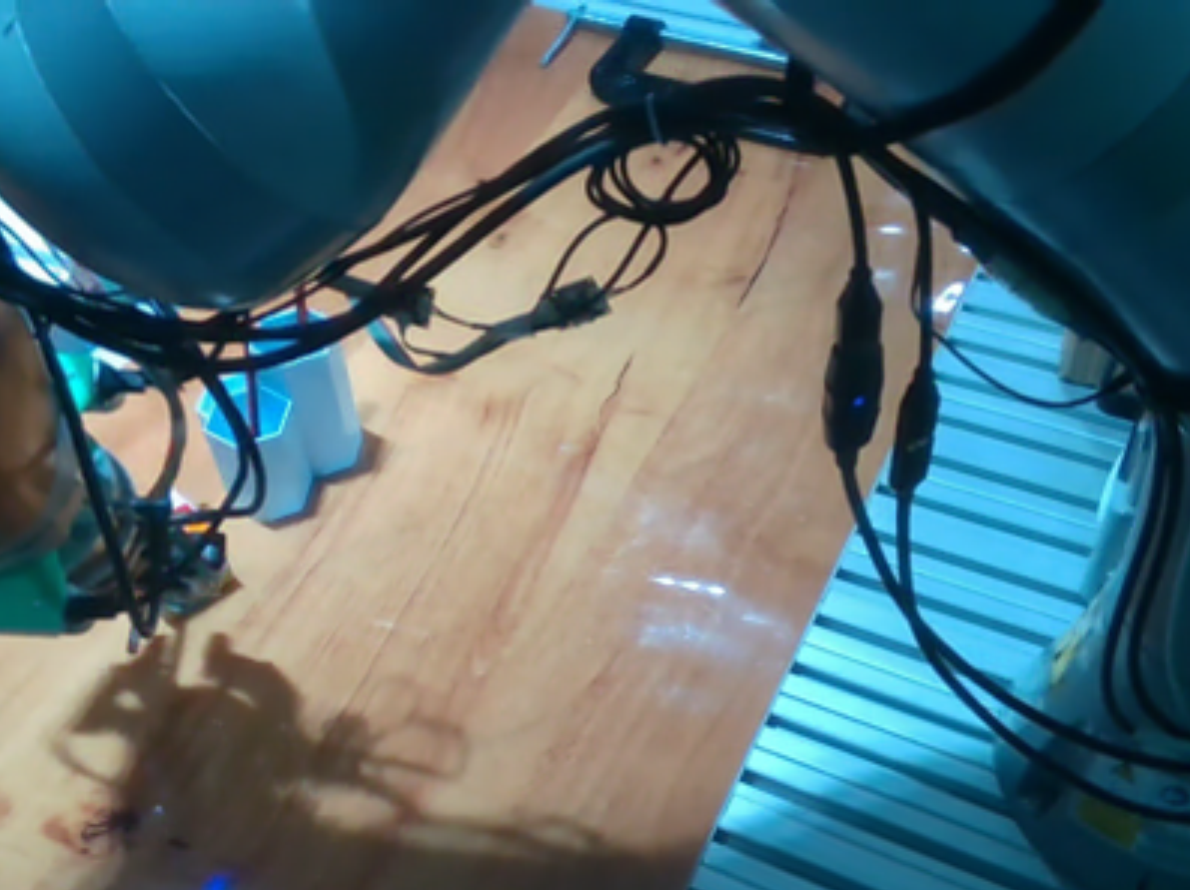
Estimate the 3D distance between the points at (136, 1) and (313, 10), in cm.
5.2
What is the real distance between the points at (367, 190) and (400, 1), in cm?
6.0
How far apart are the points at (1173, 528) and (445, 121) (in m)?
0.416
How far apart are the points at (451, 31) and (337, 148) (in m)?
0.056
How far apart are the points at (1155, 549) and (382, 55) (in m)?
0.455
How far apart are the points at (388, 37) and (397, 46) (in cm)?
0.4
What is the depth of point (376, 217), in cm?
47.6
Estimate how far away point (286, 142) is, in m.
0.422
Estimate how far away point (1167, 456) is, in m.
0.672
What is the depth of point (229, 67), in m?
0.408
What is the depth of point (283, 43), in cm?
40.8
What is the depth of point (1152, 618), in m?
0.681
